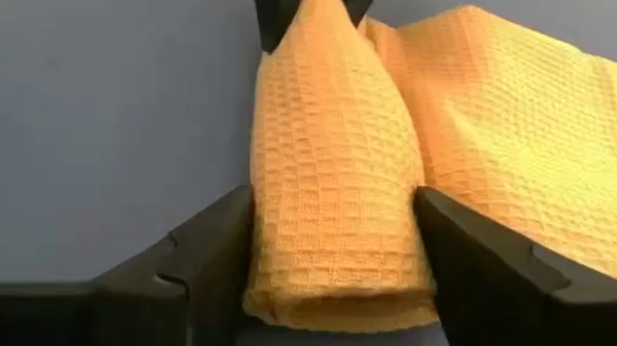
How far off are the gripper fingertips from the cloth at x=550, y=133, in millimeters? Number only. 107
